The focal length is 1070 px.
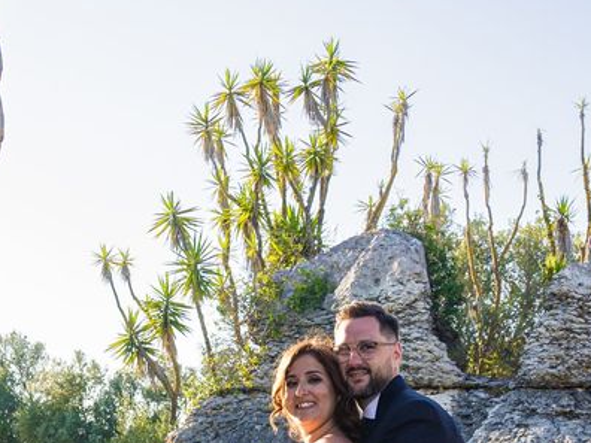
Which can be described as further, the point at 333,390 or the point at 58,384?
the point at 58,384

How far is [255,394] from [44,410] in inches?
1113

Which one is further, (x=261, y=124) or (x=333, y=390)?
(x=261, y=124)

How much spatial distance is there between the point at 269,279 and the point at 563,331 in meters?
5.36

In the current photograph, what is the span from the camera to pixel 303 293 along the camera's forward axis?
16.8 metres

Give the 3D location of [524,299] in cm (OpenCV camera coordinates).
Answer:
(532, 180, 2461)

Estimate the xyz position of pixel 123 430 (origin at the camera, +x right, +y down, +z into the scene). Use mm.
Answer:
(-5296, 6424, 32738)

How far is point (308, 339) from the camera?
4127 millimetres

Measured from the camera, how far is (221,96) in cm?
2915

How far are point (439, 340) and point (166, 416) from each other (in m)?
15.6

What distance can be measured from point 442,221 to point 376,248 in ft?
40.9

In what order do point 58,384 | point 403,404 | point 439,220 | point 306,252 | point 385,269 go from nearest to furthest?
point 403,404 → point 385,269 → point 306,252 → point 439,220 → point 58,384

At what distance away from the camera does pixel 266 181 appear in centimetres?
2656

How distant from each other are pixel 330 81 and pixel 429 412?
2405 centimetres

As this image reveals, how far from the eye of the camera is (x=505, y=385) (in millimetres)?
15161

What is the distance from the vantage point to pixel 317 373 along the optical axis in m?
4.03

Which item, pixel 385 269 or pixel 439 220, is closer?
pixel 385 269

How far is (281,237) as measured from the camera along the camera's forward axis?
22.0 metres

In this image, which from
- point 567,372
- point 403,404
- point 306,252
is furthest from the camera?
point 306,252

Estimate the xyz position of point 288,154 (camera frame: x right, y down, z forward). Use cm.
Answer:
(-16, -165, 2620)

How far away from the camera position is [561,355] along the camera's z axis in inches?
528

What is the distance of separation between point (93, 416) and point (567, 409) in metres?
33.5

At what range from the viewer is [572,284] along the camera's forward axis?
13.6 m
